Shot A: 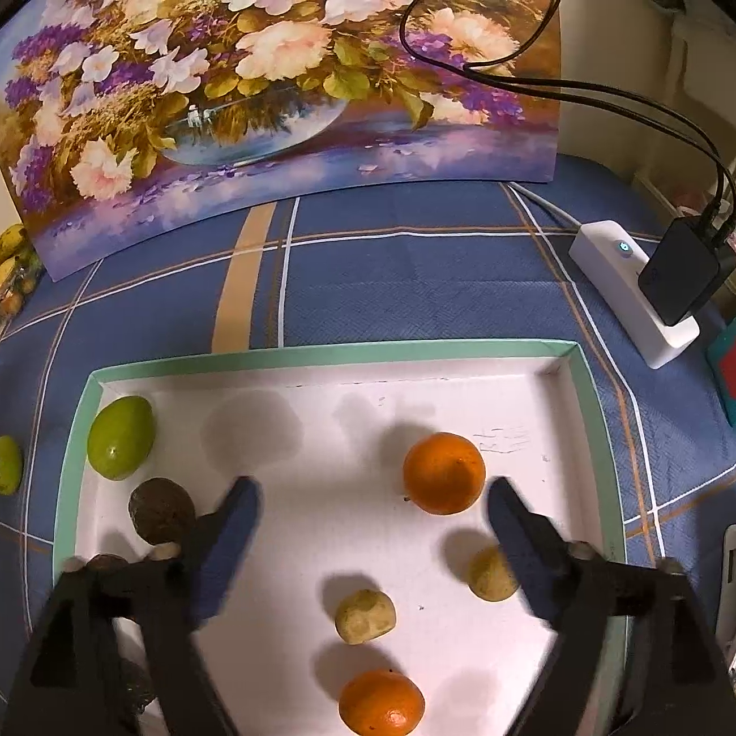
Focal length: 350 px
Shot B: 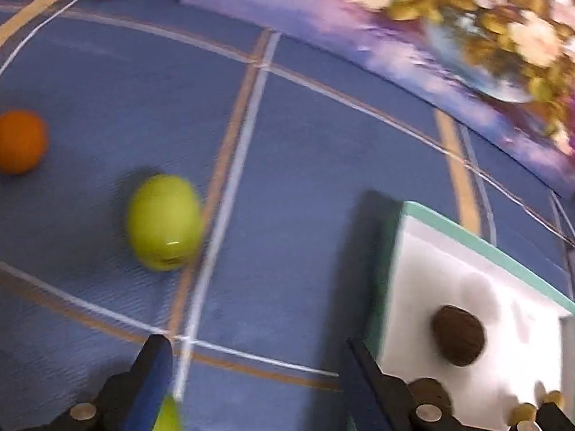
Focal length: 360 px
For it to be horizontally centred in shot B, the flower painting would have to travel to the left.
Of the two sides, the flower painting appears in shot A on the left.
